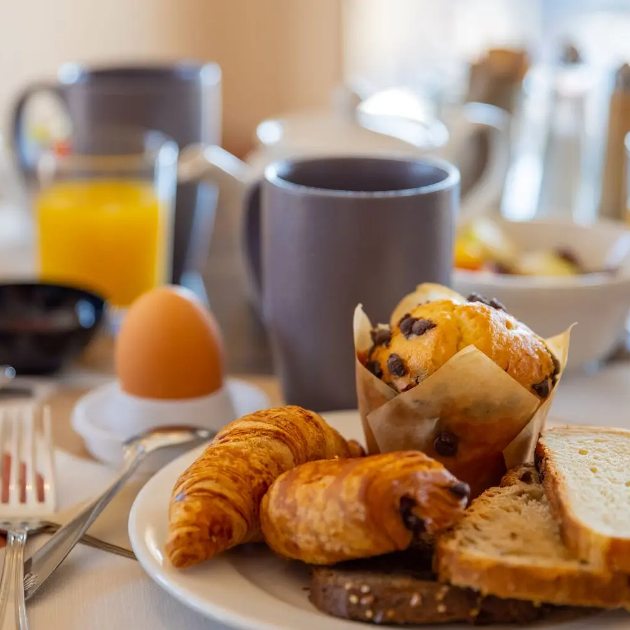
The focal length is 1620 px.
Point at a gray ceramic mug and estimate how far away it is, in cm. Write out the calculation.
Location: (343, 258)
Opposite edges: (282, 392), (397, 159)
Apparent size = sqrt((397 - 282)^2 + (392 - 159)^2) = 260 px
Physical size ≈ 11.6 cm
Distance from the camera = focal length * physical size / apparent size = 1620 * 11.6 / 260 = 72.3 cm
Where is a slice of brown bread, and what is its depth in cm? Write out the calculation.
Location: (414, 594)
Opposite edges: (311, 581), (587, 612)
Apparent size = sqrt((587 - 311)^2 + (612 - 581)^2) = 278 px
Physical size ≈ 9.2 cm
Distance from the camera = focal length * physical size / apparent size = 1620 * 9.2 / 278 = 53.6 cm
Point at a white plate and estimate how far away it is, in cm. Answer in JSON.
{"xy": [286, 581], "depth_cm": 57.5}
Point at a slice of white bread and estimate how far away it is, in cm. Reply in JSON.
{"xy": [540, 555], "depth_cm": 54.4}
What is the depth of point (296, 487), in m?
0.568
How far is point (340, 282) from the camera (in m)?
0.717
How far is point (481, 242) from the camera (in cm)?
86.6
